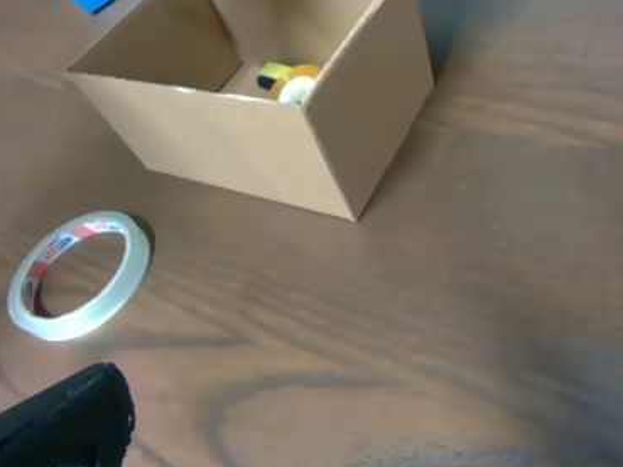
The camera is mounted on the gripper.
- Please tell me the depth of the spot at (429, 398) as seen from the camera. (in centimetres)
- About 26.8 cm.
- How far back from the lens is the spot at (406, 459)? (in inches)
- Looks like 10.1 in.
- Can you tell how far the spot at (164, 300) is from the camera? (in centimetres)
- Roughly 36.4 cm from the viewpoint.
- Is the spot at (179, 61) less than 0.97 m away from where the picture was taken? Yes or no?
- yes
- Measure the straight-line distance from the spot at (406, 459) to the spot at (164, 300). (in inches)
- I get 7.3 in.
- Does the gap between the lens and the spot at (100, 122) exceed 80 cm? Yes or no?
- no
